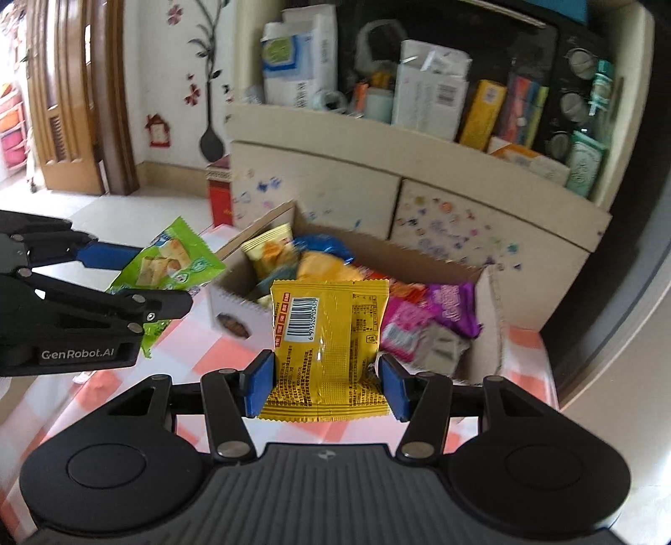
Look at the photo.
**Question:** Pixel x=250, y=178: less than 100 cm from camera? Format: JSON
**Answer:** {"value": true}

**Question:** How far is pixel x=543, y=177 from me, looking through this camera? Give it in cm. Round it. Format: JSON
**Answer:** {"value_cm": 30}

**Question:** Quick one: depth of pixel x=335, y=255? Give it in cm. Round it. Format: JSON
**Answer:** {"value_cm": 36}

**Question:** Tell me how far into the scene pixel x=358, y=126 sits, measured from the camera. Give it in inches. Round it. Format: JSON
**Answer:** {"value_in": 13}

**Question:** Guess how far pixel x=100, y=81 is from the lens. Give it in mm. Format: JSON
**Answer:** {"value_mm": 810}

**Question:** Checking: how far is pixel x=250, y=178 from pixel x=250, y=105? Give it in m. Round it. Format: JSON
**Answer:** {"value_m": 0.11}

